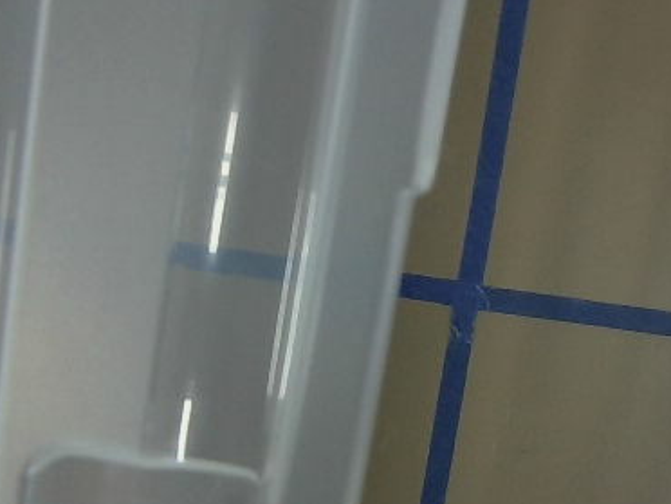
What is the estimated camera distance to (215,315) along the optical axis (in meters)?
0.331

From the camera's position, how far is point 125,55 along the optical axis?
0.316 metres

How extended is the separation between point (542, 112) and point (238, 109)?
113mm

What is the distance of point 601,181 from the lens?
1.024ft

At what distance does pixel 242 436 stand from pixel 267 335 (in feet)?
0.140

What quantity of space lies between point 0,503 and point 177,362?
3.64 inches

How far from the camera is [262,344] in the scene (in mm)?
332

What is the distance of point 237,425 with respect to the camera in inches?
13.32

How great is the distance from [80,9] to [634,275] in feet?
0.752

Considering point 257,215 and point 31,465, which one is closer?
point 257,215

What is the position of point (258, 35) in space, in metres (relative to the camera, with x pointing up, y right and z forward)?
(0.079, -0.028, 0.311)

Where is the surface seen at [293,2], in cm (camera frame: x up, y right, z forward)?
(9.1, -1.5, 30.8)

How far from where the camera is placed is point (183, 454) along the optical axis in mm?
342

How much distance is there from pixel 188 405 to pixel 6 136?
122 millimetres

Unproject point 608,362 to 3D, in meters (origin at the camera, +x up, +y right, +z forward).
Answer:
(-0.044, 0.108, 0.324)

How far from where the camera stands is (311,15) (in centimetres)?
30.9

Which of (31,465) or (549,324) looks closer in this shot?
(549,324)

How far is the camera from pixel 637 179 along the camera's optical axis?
0.311 metres

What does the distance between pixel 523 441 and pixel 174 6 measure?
0.701ft

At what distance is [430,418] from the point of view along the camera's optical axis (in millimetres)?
333

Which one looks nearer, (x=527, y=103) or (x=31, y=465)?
(x=527, y=103)
